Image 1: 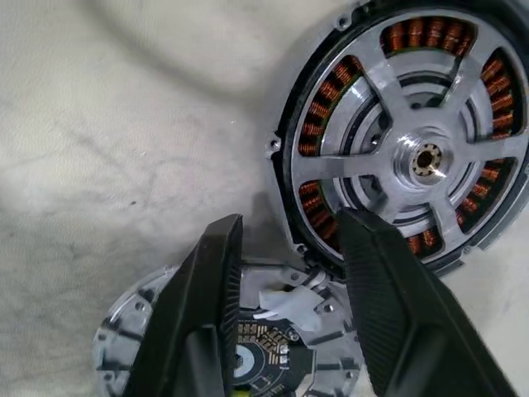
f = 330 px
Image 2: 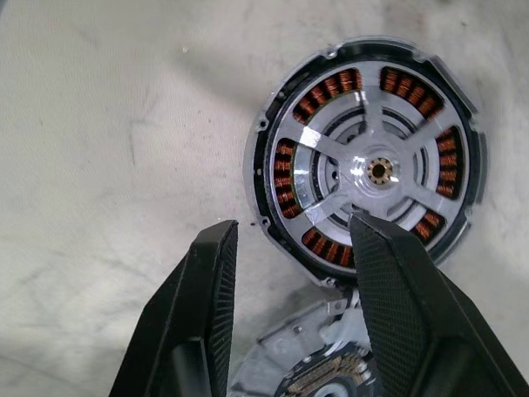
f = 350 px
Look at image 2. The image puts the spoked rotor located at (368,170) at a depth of 13cm.
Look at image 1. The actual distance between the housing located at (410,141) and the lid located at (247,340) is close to 8cm.
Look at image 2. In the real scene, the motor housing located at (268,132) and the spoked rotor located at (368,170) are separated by 4cm, point to point.
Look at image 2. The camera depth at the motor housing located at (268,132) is 14cm.
